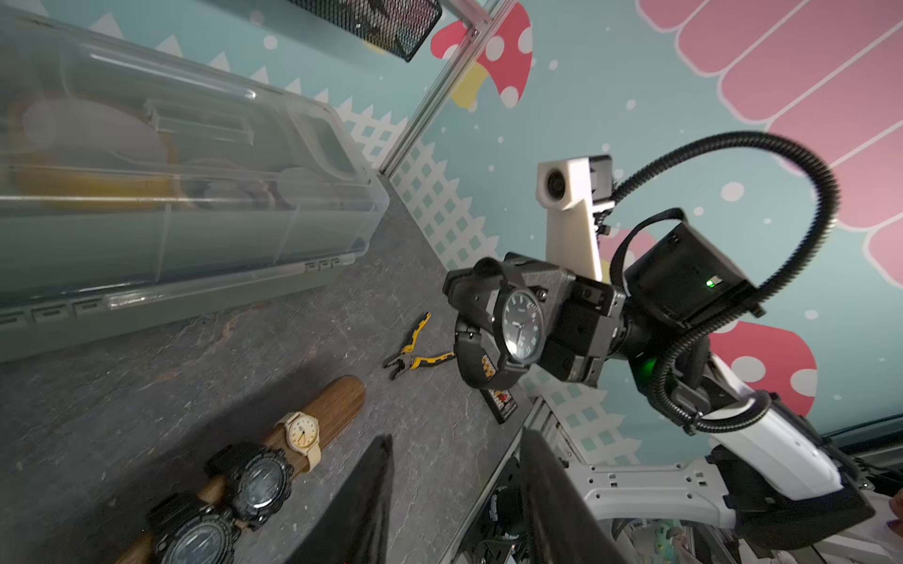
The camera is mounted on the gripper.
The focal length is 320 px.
Checking: how far is the beige watch seen at <302, 426> from my camera right now? Tell me briefly.
Answer:
0.331 m.
How far do the fingertips need to slide left or right to match up with the beige watch seen at <302, 426>? Tell me briefly.
Answer:
It comes to 0.161 m to the left.
distance from fingertips to the black watch seen at <255, 468>? Tell me briefly.
Answer:
0.280 m away.
